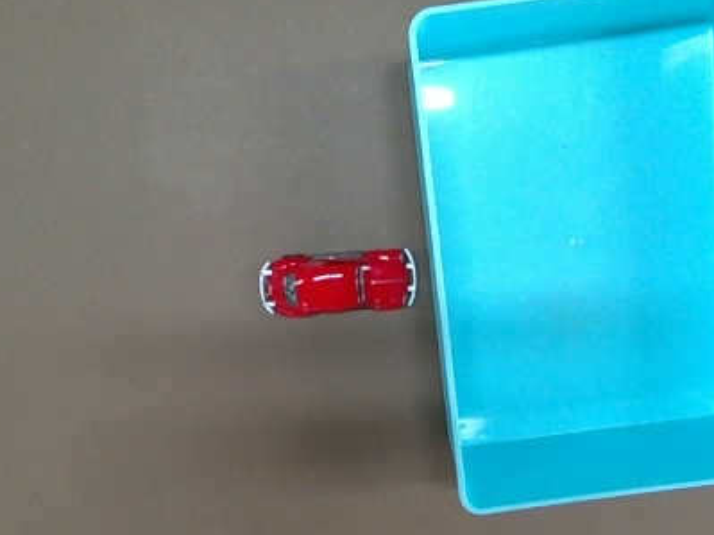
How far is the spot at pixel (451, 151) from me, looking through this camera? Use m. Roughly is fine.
0.53m
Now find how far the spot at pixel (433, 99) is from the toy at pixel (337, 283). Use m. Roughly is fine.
0.15m
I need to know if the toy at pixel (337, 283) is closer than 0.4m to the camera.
No
